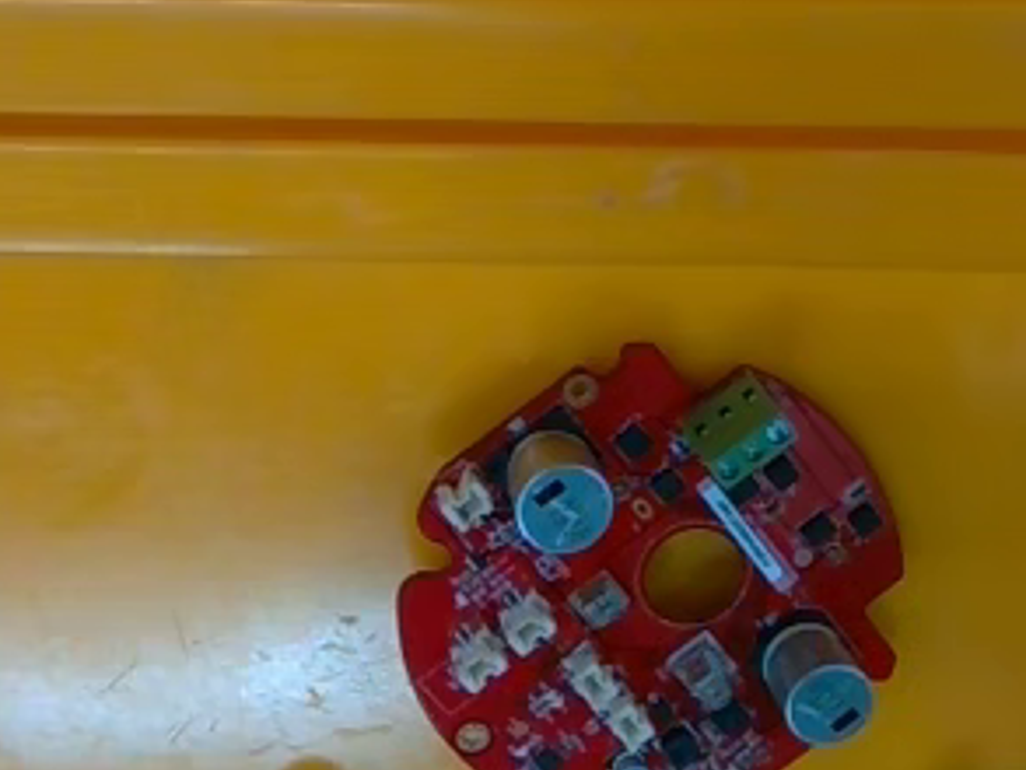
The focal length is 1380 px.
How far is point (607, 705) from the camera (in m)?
0.247
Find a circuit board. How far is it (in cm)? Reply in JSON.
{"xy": [583, 684], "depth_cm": 24.7}
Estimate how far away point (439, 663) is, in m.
0.245
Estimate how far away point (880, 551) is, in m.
0.251
